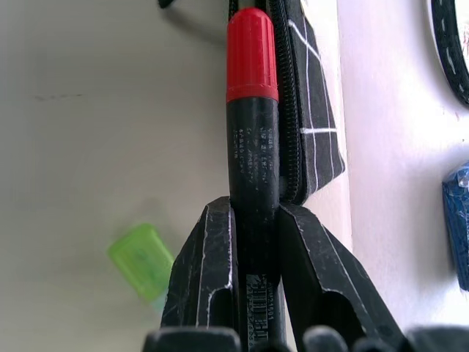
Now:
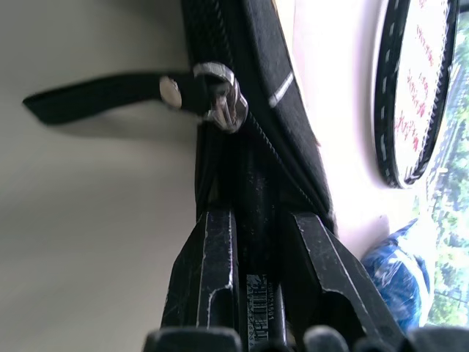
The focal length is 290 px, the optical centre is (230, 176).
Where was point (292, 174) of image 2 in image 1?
moved
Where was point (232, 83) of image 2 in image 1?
out of view
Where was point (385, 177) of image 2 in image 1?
[460, 93]
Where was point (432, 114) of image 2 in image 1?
out of view
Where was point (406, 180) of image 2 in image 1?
out of view
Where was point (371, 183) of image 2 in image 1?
[445, 102]
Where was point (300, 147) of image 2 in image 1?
moved
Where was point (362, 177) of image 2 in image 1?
[431, 93]
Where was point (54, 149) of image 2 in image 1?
[169, 30]
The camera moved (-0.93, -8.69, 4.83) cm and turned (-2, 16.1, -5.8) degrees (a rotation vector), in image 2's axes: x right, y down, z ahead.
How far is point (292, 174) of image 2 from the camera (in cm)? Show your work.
In image 1: it moved, so can't triangulate
Estimated depth ≈ 8.5 cm
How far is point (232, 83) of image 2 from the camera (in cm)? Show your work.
In image 1: out of view, so can't triangulate
Estimated depth ≈ 7.2 cm
